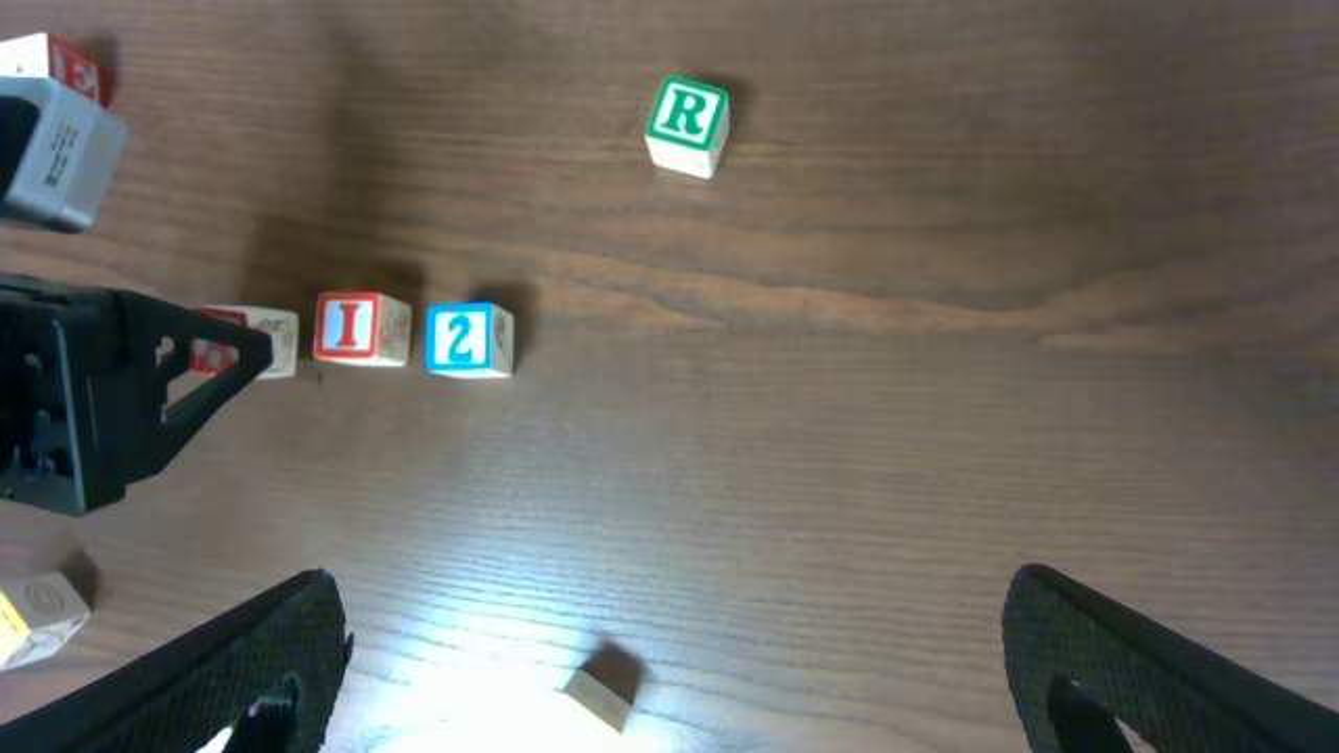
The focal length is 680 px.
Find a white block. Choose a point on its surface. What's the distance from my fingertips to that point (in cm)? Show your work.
Where the fingertips would meet: at (661, 622), depth ≈ 9.5 cm
White block: at (471, 327), depth ≈ 29.3 cm
Forward = object depth - fingertip depth = 29.3 - 9.5 = 19.8 cm
Right of the fingertips ≈ -8.2 cm
Down from the fingertips ≈ -5.5 cm
Total distance = √(forward² + right² + down²) = √(19.8² + (-8.2)² + (-5.5)²) = 22.1 cm
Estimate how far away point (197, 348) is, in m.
0.279
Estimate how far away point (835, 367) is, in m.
0.304
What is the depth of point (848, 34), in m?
0.319
